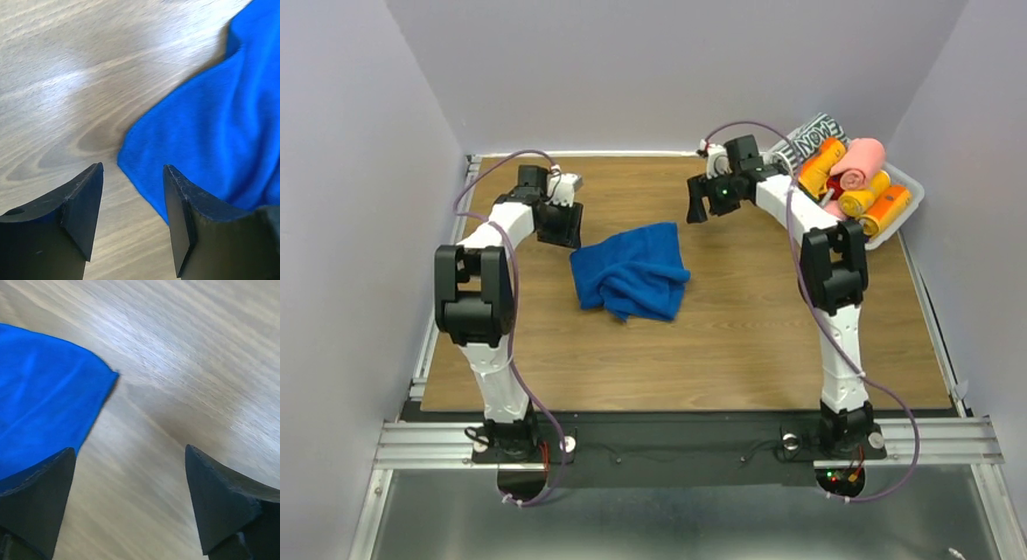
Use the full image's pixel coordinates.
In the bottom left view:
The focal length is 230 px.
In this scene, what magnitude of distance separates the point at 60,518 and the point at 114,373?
5.10 inches

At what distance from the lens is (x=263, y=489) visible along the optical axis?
79mm

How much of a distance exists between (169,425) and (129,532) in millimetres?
118

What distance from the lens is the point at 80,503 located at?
243 mm

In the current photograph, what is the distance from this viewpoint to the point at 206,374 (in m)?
0.187

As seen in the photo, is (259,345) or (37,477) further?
(259,345)

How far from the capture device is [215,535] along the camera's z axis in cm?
9.3

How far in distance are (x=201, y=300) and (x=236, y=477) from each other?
0.147 meters

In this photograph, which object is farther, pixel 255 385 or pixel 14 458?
pixel 14 458

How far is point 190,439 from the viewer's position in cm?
19.9

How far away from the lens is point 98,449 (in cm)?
22.7

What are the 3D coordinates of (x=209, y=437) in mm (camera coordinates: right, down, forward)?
(58, 15, 194)

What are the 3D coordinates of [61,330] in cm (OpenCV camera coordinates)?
(-7.6, -8.6, 21.9)

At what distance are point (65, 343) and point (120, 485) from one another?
0.478ft

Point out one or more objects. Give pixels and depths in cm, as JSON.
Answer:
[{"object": "blue towel", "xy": [13, 415], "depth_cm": 24.7}]

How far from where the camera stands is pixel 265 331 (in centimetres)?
17.1

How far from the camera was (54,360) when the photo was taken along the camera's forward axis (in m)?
0.222

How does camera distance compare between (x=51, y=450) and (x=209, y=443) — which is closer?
(x=209, y=443)
